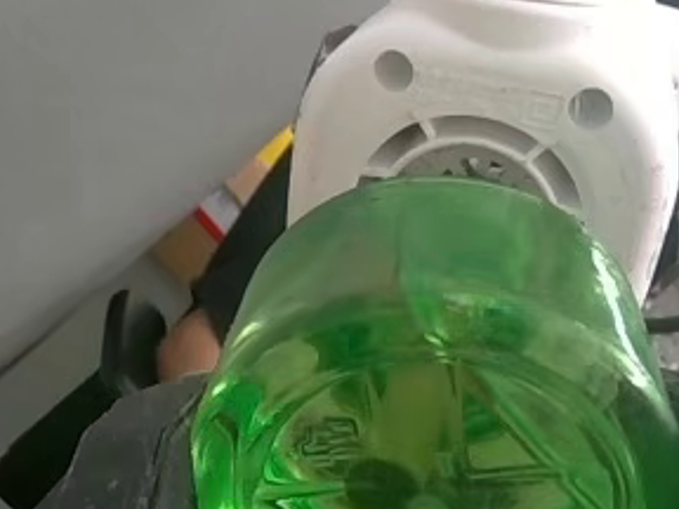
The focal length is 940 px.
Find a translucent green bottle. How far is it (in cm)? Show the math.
Pixel: (439, 467)
Edges: (196, 424), (673, 424)
Apparent size = 673 − 196 = 477 px
Actual size ≈ 4.1 cm
Depth = focal length × actual size / apparent size = 940 × 4.1 / 477 = 8.1 cm
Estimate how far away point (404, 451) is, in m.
0.085
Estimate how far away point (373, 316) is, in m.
0.079
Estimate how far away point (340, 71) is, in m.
0.126
